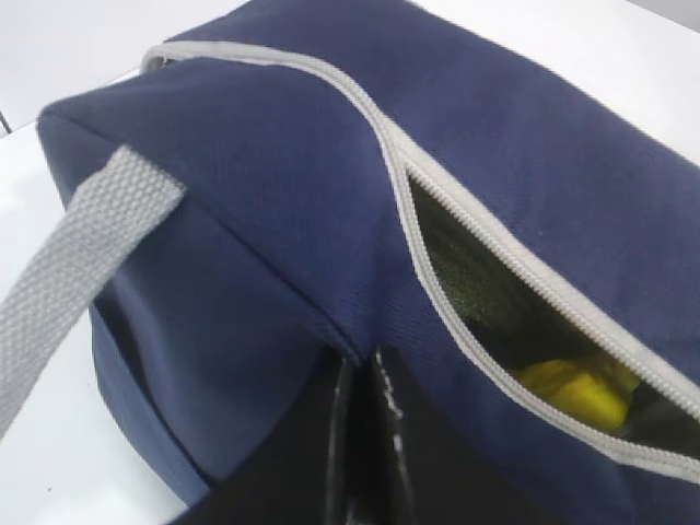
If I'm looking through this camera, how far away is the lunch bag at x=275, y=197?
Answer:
about 10.1 centimetres
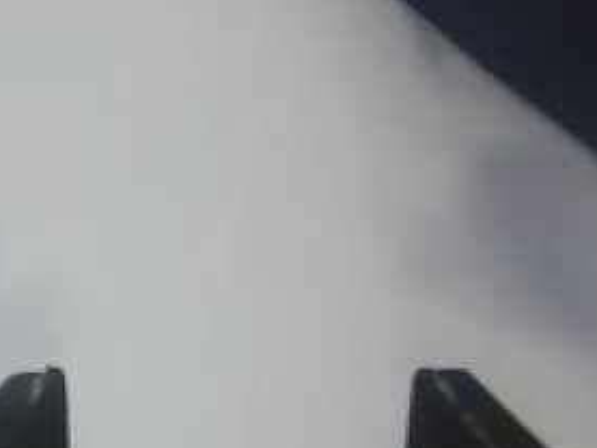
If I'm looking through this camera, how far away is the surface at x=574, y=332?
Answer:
about 38.7 centimetres
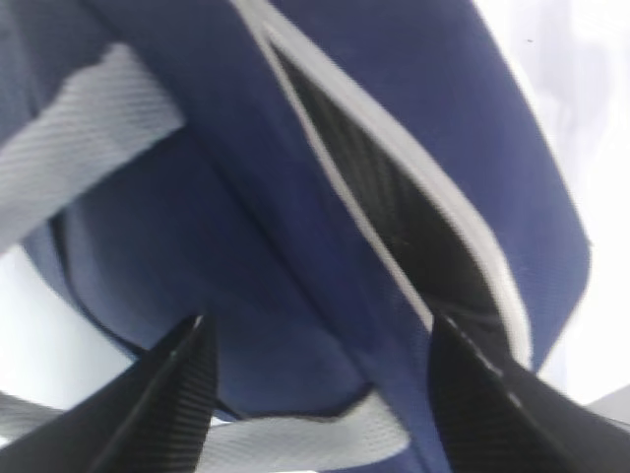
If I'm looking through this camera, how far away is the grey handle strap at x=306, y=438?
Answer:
about 13.7 centimetres
